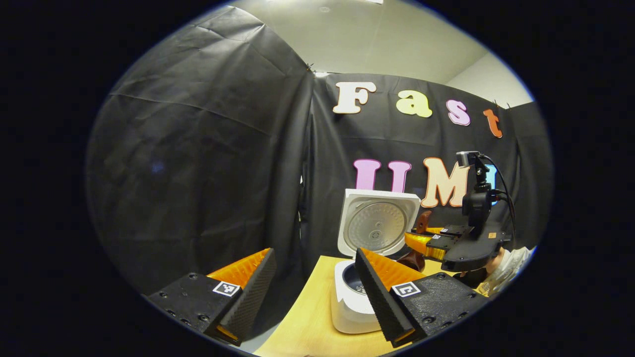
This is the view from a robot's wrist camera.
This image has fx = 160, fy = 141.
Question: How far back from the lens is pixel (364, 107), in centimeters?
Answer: About 83.7 centimeters from the camera.

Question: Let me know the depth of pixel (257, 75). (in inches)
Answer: 16.4 inches, roughly.

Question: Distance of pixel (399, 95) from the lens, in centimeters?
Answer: Maybe 75.5 centimeters.

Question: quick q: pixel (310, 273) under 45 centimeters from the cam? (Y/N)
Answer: N

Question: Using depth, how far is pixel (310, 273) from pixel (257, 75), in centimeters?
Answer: Around 115.2 centimeters.

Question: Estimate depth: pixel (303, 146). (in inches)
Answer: That's 32.6 inches.

